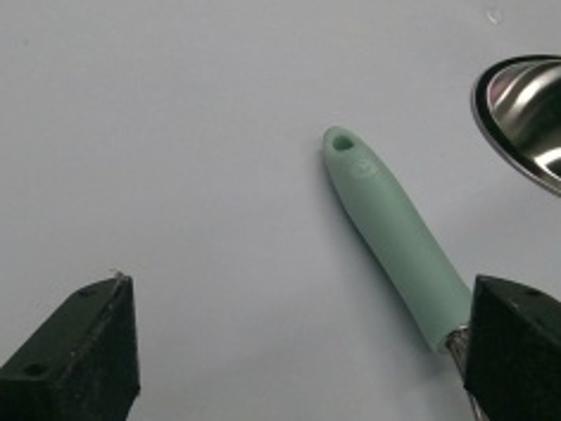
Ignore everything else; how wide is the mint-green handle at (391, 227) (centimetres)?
2 centimetres
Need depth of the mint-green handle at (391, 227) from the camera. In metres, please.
0.20 metres
